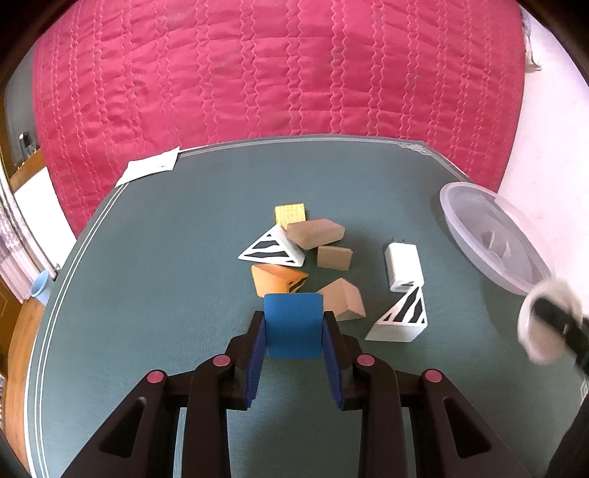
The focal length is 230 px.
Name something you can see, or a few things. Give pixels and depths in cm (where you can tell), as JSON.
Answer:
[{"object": "blue block", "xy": [293, 323], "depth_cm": 11.1}, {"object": "white striped wedge", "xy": [272, 250], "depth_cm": 19.6}, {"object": "red quilted cloth", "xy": [279, 73], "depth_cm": 38.3}, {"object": "white paper sheet", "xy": [151, 169], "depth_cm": 38.3}, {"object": "white charger block", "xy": [403, 266], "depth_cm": 18.8}, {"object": "bowl", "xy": [493, 242]}]

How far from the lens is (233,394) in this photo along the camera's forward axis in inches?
2.42

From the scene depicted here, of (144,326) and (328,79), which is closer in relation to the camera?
(144,326)

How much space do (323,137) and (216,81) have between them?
11.32 inches

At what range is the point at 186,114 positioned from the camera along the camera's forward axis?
40.9 centimetres

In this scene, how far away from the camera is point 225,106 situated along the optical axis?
41.8 centimetres

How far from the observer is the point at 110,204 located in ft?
1.021

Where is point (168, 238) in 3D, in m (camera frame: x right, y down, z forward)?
(-0.155, -0.023, 0.244)

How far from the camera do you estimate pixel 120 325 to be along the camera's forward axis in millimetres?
163

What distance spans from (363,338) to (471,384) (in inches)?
4.39

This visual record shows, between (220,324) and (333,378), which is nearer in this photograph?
(333,378)

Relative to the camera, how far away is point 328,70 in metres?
0.386

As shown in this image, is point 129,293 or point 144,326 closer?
point 144,326

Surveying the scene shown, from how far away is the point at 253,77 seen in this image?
0.381 metres

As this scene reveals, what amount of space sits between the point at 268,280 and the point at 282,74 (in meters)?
0.484

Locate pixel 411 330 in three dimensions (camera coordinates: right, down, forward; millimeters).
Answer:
(83, 52, 143)

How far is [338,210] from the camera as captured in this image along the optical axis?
0.276 meters

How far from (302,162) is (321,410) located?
36.5 cm
